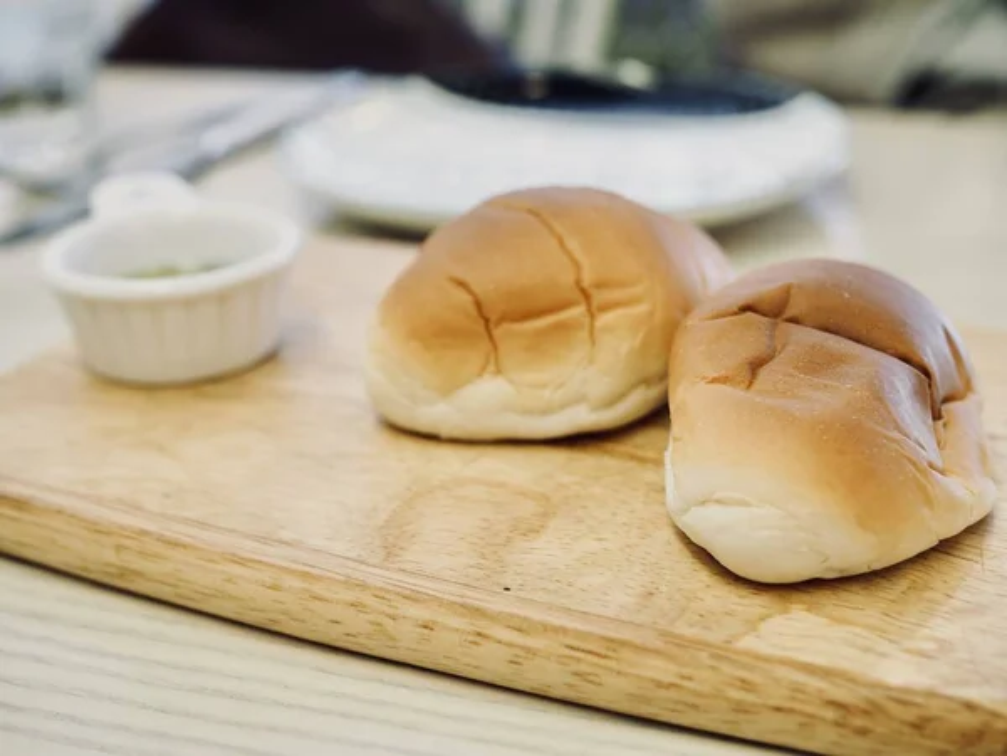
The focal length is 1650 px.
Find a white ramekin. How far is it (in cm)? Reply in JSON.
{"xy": [170, 304], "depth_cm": 47.4}
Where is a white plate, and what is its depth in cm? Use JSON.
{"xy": [522, 145], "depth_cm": 64.3}
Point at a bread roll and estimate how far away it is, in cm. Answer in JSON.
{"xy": [539, 316], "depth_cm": 44.3}
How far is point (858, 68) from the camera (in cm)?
84.6
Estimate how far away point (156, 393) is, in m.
0.483
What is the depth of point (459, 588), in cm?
38.8
